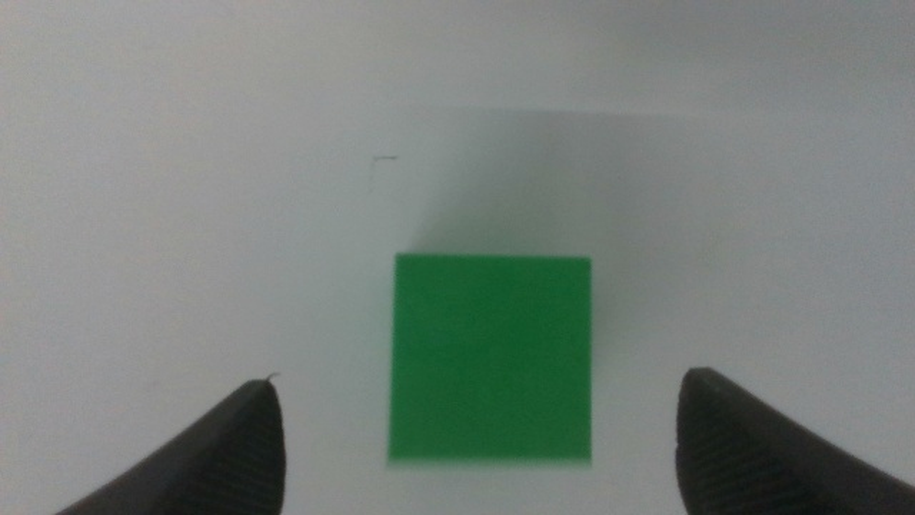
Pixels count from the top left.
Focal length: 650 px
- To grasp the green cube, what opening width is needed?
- 4.6 cm
